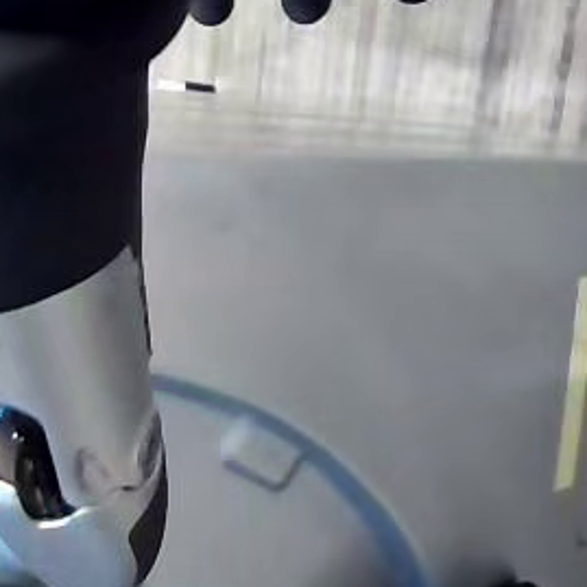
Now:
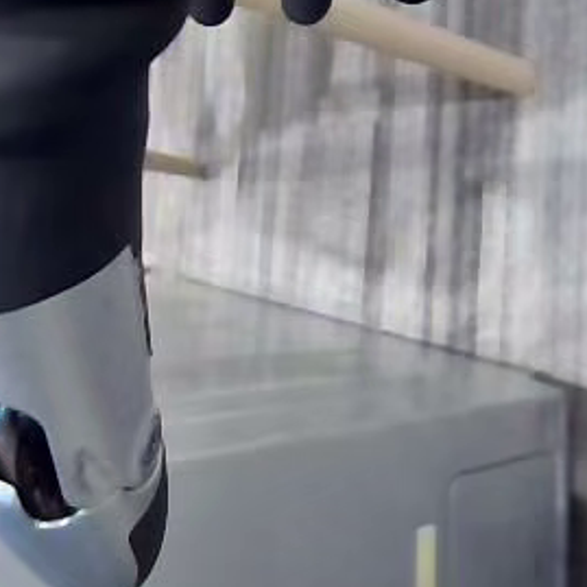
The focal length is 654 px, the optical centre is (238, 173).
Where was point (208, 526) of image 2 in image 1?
[375, 234]
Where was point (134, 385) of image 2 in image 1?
on the gripper
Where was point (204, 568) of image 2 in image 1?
[370, 276]
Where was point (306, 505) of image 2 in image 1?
[473, 232]
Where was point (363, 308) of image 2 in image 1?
[476, 110]
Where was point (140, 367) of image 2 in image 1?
on the gripper
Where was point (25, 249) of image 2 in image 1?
on the gripper
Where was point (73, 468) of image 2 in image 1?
on the gripper
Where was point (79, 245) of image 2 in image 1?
on the gripper
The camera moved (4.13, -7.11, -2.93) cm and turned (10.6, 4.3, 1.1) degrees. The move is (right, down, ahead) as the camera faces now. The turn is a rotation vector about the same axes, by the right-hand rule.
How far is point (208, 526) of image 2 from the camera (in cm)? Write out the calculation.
Match in image 1: (375, 234)
Lens distortion: small
Corrected for the turn = (375, 234) rotated by (-10.6, -4.3, -1.1) degrees = (331, 356)
Shift in y = 356 - 526 = -170 px
Pixels from centre = 356 - 173 = 183 px
Depth = (focal length × move down - pixels from centre × move ahead) / shift = (654 × (-7.11) - 183 × (-2.93)) / (-170) = (-4649.94 - (-536.19)) / (-170) = -4113.75 / (-170) = 24.2 cm
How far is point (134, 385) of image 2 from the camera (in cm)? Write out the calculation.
Match in image 1: it moves with the camera, so can't triangulate
Estimated depth ≈ 6.2 cm
